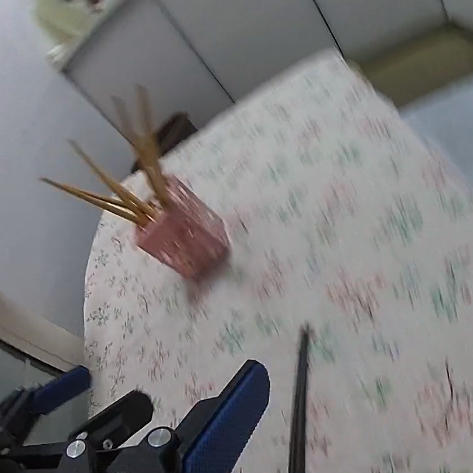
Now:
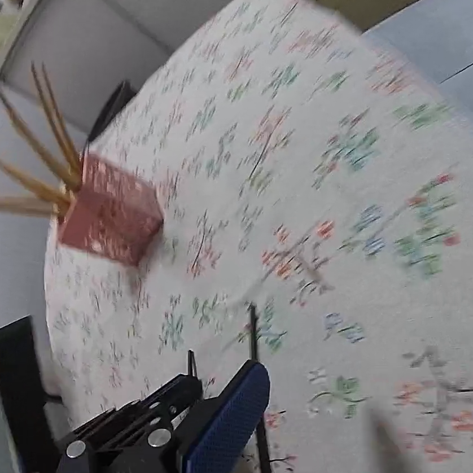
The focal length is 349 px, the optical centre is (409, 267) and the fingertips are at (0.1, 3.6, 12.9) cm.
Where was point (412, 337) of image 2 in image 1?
[433, 358]
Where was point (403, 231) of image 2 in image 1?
[436, 286]
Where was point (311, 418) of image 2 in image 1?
[348, 411]
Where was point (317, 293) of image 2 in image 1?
[365, 321]
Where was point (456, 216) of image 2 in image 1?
out of view
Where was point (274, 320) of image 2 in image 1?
[329, 339]
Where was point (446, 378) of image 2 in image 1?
[454, 387]
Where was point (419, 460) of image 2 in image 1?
[429, 444]
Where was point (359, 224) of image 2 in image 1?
[403, 277]
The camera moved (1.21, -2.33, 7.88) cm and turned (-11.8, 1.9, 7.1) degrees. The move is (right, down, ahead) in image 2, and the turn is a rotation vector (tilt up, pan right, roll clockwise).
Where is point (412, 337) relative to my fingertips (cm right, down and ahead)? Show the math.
Match in image 1: (433, 358)
Lens distortion: small
Without the rotation = (433, 358) rotated by (11.8, -1.9, -7.1) degrees = (427, 281)
Shift in y = 281 - 337 = -56 px
Pixels from centre = 281 - 267 = 14 px
Depth = (focal length × move down - pixels from centre × move ahead) / shift = (349 × (-2.33) - 14 × 7.88) / (-56) = (-813.17 - 110.32) / (-56) = -923.49 / (-56) = 16.5 cm
Right of the camera = (x - centre x) × depth / focal length = (412 - 409) × 16.5 / 349 = 0.1 cm
Down from the camera = (y - centre y) × depth / focal length = (337 - 267) × 16.5 / 349 = 3.3 cm
Offset = (right, down, depth) - fingertips = (0.1, 3.3, 16.5) - (0.1, 3.6, 12.9) = (0.0, -0.3, 3.6) cm
Between the fingers? no
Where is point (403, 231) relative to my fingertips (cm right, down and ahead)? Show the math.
Match in image 1: (436, 286)
Lens distortion: small
Without the rotation = (436, 286) rotated by (11.8, -1.9, -7.1) degrees = (422, 211)
Shift in y = 211 - 231 = -20 px
Pixels from centre = 211 - 267 = -56 px
Depth = (focal length × move down - pixels from centre × move ahead) / shift = (349 × (-2.33) - (-56) × 7.88) / (-20) = (-813.17 - (-441.28)) / (-20) = -371.89 / (-20) = 18.6 cm
Right of the camera = (x - centre x) × depth / focal length = (403 - 409) × 18.6 / 349 = -0.3 cm
Down from the camera = (y - centre y) × depth / focal length = (231 - 267) × 18.6 / 349 = -1.9 cm
Offset = (right, down, depth) - fingertips = (-0.3, -1.9, 18.6) - (0.1, 3.6, 12.9) = (-0.4, -5.5, 5.7) cm
Between the fingers? no
